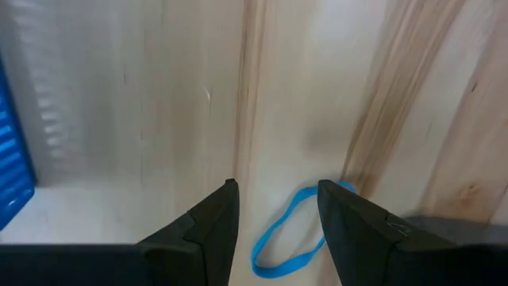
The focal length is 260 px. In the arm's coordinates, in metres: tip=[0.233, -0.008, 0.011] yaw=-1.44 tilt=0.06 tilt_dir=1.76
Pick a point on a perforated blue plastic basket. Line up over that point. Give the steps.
Perforated blue plastic basket: at (17, 171)
Spot straight below the gripper: (278, 166)
Error right in the picture ≈ -0.130 m
Error up in the picture ≈ 0.001 m
Picture right, in the arm's axes = (cos(yaw), sin(yaw)) = (cos(-1.44), sin(-1.44)) = (0.130, -0.991)
Picture up, in the arm's axes = (-sin(yaw), cos(yaw)) = (0.991, 0.130)
Move = error right * picture right + error up * picture up = -0.130 * (0.130, -0.991) + 0.001 * (0.991, 0.130) = (-0.016, 0.129) m
Goal = tip + move = (0.233, -0.008) + (-0.016, 0.129) = (0.217, 0.121) m
Distance to move = sqrt((-0.016)^2 + 0.129^2) = 0.130 m
Lined up already (within 0.02 m)? 0.130 >= 0.02, so no
